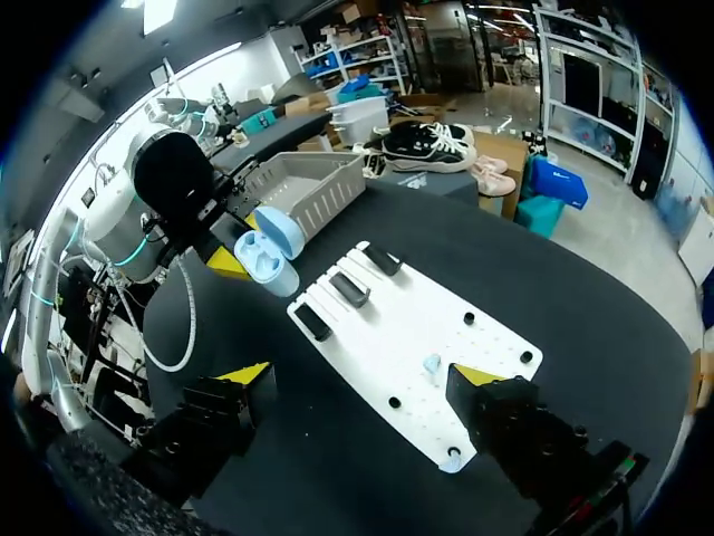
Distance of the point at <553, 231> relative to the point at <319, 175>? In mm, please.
1452
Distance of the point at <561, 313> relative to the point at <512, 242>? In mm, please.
128
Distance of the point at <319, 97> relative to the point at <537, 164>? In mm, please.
2053
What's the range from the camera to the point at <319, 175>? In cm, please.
54.3
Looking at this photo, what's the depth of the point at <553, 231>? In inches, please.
43.8
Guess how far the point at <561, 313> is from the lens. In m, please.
0.211
